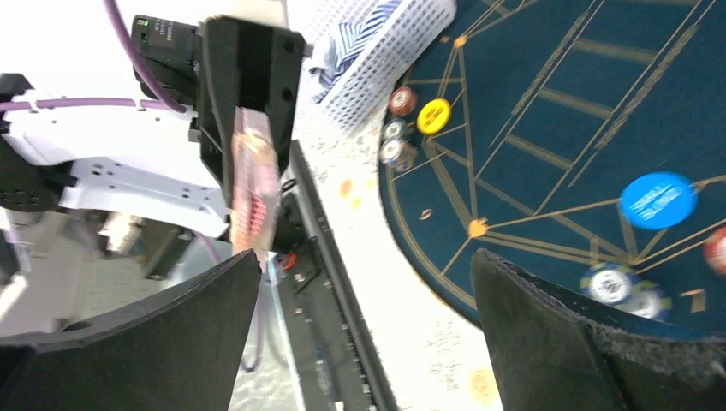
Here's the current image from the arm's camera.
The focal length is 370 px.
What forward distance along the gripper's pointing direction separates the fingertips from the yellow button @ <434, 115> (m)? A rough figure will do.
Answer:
I'd say 0.36 meters.
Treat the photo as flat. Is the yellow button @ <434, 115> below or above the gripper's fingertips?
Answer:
In the photo, the yellow button @ <434, 115> is above the gripper's fingertips.
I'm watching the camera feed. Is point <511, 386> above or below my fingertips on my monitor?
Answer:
In the photo, point <511, 386> is below the fingertips.
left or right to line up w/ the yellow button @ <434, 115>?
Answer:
right
